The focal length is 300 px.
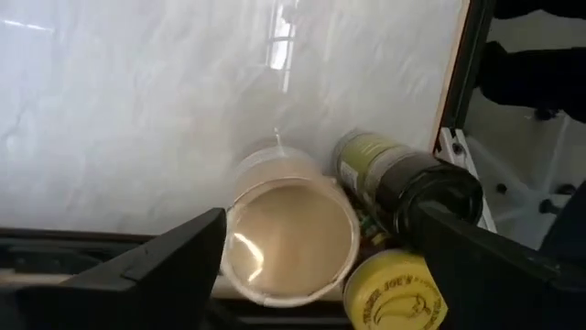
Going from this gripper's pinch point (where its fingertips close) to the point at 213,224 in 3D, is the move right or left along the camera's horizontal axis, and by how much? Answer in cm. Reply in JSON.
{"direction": "left", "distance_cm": 3.6}

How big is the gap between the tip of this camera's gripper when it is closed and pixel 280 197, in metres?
0.02

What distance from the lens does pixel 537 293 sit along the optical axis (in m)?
0.06

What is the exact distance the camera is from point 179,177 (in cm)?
22.0

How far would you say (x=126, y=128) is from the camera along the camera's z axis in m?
0.20

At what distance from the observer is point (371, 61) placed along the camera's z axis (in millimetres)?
217

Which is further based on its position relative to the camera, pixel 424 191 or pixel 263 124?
pixel 263 124

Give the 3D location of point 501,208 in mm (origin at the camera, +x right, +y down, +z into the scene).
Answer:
(822, 162, 1173)

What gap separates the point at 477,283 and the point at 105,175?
0.23m

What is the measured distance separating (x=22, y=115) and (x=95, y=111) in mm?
45

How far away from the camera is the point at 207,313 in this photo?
6.38 inches

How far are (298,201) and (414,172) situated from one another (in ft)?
0.18

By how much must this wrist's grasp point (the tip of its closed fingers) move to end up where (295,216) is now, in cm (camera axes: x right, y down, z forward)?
(-1.0, 0.1, 1.1)

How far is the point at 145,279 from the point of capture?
0.197 ft

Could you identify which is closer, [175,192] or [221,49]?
[221,49]

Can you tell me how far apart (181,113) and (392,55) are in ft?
0.52

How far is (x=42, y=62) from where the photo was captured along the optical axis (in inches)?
7.38

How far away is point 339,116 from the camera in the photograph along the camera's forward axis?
0.23m

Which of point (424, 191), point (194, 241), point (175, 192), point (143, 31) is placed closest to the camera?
point (194, 241)

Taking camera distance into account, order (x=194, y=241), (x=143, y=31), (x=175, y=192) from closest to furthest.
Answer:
(x=194, y=241) → (x=143, y=31) → (x=175, y=192)

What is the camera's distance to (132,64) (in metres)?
0.20

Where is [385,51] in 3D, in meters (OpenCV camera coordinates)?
(0.066, -0.085, 0.216)

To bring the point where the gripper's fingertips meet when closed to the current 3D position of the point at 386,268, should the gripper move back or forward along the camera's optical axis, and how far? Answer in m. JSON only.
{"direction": "forward", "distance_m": 0.028}

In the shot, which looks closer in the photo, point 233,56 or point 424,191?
point 424,191

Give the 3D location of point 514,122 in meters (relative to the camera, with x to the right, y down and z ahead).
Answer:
(0.835, -0.174, 1.121)

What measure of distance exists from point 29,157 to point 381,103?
9.96 inches
